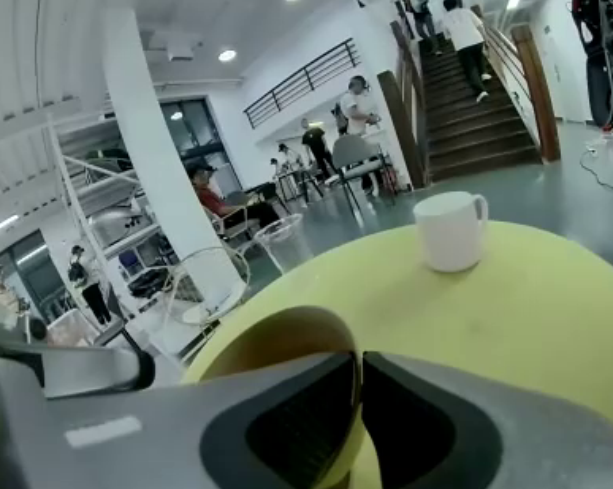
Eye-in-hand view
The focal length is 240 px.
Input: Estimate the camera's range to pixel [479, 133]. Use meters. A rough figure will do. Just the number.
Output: 2.0
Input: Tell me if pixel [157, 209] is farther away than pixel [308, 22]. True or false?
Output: false
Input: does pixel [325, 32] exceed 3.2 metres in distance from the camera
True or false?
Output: true
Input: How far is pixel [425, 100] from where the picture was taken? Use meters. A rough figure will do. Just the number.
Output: 2.9
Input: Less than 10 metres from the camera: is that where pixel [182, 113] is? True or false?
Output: true
